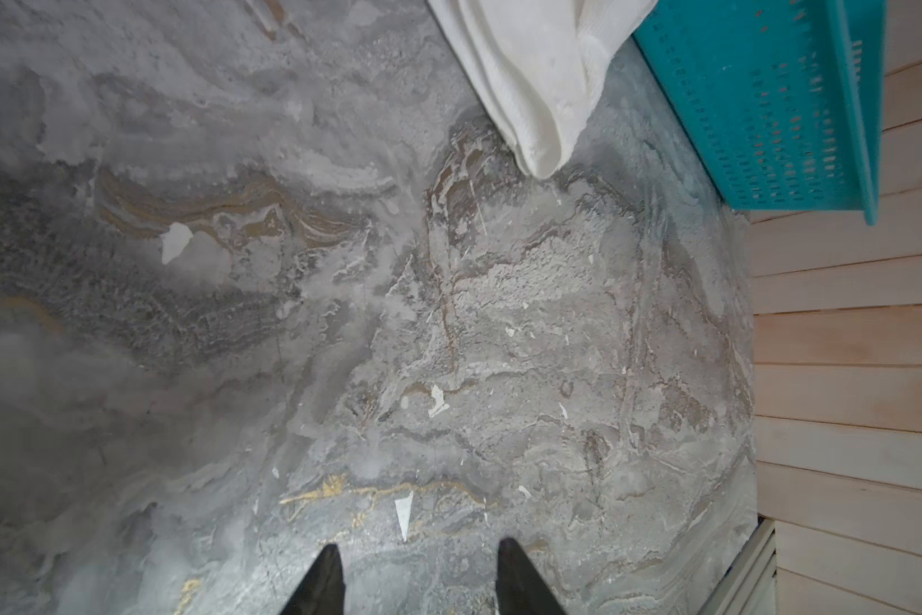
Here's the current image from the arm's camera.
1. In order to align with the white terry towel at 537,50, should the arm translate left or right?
right
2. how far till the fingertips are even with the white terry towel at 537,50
183 millimeters
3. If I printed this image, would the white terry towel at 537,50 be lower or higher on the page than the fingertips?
higher
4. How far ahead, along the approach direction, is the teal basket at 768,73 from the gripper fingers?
252 millimeters
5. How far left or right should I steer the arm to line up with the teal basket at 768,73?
right by 249 millimeters
